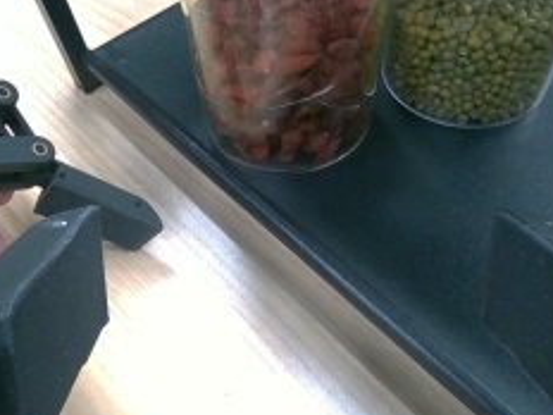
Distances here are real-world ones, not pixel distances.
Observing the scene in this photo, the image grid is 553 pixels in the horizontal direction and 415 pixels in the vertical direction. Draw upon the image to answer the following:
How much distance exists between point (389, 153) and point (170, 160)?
0.294 ft

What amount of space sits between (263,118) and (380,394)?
9.4 cm

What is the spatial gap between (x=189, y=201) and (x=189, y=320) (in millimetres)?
50

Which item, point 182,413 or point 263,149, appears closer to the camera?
point 182,413

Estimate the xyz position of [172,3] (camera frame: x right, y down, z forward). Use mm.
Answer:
(-58, -113, 283)

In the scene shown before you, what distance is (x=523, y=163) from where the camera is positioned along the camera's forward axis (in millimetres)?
189

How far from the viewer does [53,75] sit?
10.07 inches

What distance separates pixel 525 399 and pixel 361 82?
104mm

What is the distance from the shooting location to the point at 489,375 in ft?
0.476

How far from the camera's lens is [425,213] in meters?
0.179

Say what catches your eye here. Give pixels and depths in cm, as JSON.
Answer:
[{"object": "berry jar", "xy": [284, 48], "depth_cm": 14.8}, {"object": "bean jar", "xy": [489, 25], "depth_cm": 16.5}]

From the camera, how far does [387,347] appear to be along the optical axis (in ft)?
0.545

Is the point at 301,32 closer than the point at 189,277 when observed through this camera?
Yes

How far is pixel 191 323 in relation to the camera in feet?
0.574

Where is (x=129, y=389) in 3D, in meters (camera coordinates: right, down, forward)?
(-0.047, 0.058, 0.163)

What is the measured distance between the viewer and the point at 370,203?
0.602 feet

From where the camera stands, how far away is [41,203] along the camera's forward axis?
16.8cm
